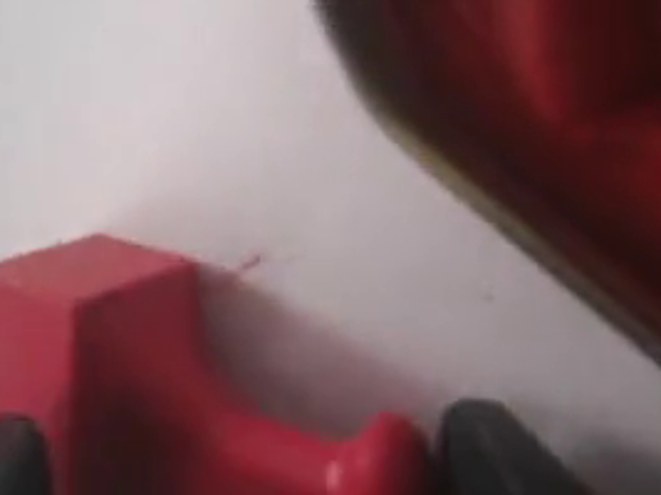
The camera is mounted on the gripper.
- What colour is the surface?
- White
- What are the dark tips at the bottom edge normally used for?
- They look like gripper fingers, which are used for grasping and holding things.
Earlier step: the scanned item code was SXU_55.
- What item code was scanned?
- SXU_55
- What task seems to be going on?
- The robot seems to be picking up or placing a red object.
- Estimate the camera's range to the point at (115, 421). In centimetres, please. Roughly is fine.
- It's 12 centimeters away.
